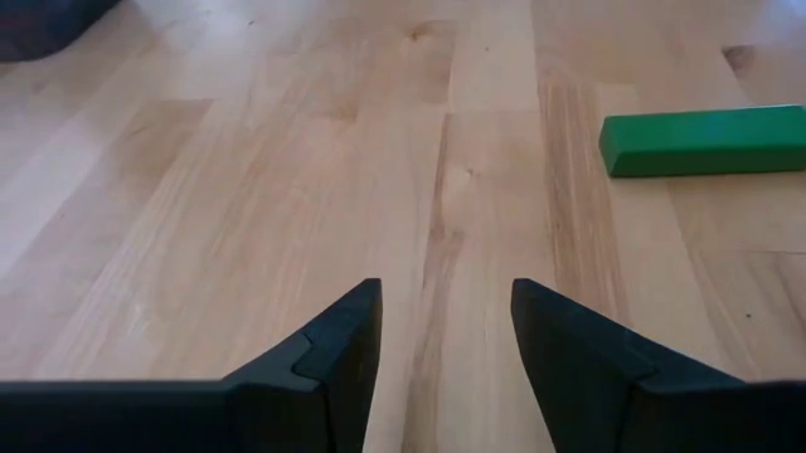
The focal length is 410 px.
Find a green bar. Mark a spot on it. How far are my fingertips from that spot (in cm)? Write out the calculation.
Where the fingertips would meet: pixel (444, 302), depth ≈ 11.0 cm
Green bar: pixel (746, 140), depth ≈ 15.5 cm
Forward = object depth − fingertip depth = 15.5 − 11.0 = 4.5 cm
Right of the fingertips ≈ 12.1 cm
Down from the fingertips ≈ -5.4 cm
Total distance = √(forward² + right² + down²) = √(4.5² + 12.1² + (-5.4)²) = 14.0 cm
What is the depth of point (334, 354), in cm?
6.6
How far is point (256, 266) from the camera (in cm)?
16.6
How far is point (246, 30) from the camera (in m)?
0.296
